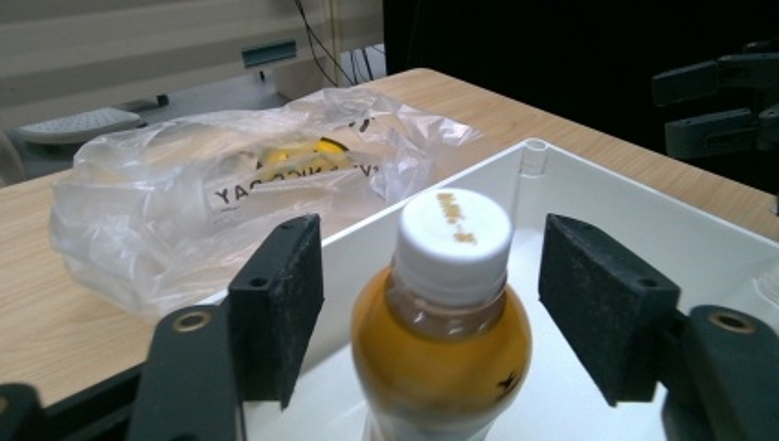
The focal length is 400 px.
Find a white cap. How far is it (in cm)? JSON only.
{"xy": [451, 261], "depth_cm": 8.0}
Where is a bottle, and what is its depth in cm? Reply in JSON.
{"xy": [441, 339], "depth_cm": 8.8}
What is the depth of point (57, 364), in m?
0.254
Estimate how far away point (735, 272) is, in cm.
24.6
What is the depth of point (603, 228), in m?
0.299
